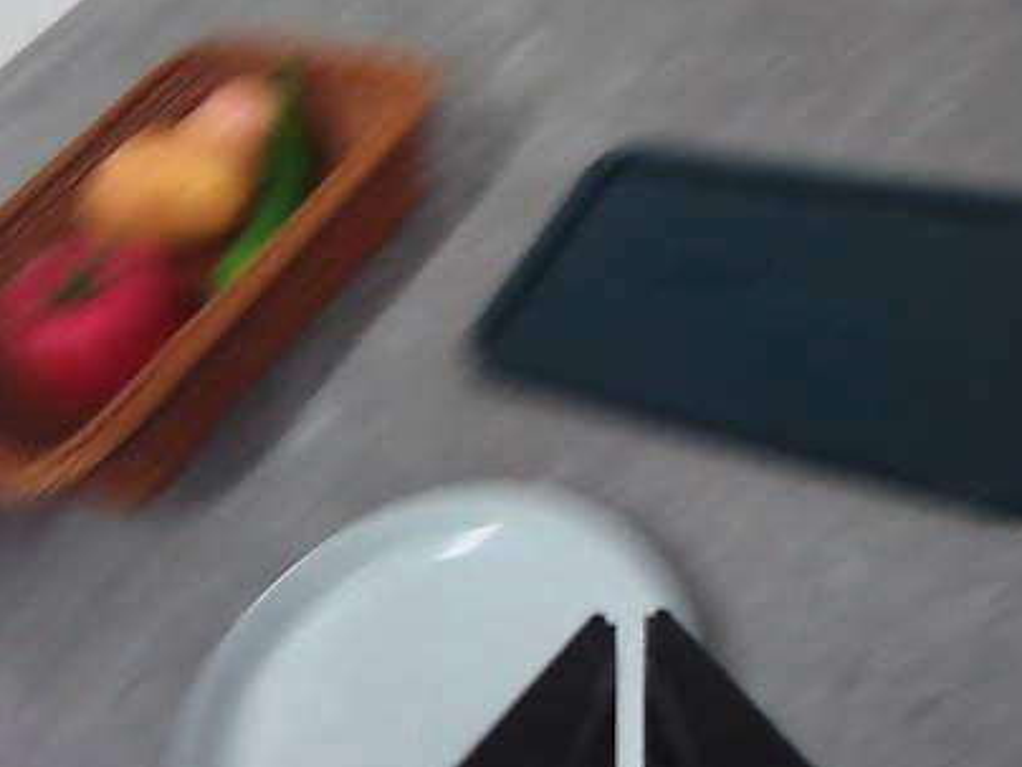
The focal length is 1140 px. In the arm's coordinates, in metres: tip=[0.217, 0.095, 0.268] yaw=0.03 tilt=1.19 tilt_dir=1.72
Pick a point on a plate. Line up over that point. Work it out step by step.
Plate: pixel (393, 710)
Spot straight below the gripper: below the image
Gap right in the image: about -0.153 m
Gap up in the image: about 0.141 m
Image right, in the arm's axes = (cos(yaw), sin(yaw)) = (cos(0.03), sin(0.03)) = (1.000, 0.030)
Image up, in the arm's axes = (-sin(yaw), cos(yaw)) = (-0.030, 1.000)
Move = gap right * image right + gap up * image up = -0.153 * (1.000, 0.030) + 0.141 * (-0.030, 1.000) = (-0.157, 0.136) m
New position = tip + move = (0.217, 0.095) + (-0.157, 0.136) = (0.060, 0.231) m
Length of the move = sqrt((-0.157)^2 + 0.136^2) = 0.208 m
Lined up already (within 0.02 m)? 0.208 >= 0.02, so no
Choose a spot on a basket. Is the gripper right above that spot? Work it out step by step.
Basket: pixel (241, 335)
Spot straight below the gripper: below the image
Gap right in the image: about -0.234 m
Gap up in the image: about 0.312 m
Image right, in the arm's axes = (cos(yaw), sin(yaw)) = (cos(0.03), sin(0.03)) = (1.000, 0.030)
Image up, in the arm's axes = (-sin(yaw), cos(yaw)) = (-0.030, 1.000)
Move = gap right * image right + gap up * image up = -0.234 * (1.000, 0.030) + 0.312 * (-0.030, 1.000) = (-0.243, 0.305) m
New position = tip + move = (0.217, 0.095) + (-0.243, 0.305) = (-0.026, 0.400) m
Length of the move = sqrt((-0.243)^2 + 0.305^2) = 0.390 m
Lined up (within 0.02 m)? 0.390 >= 0.02, so no
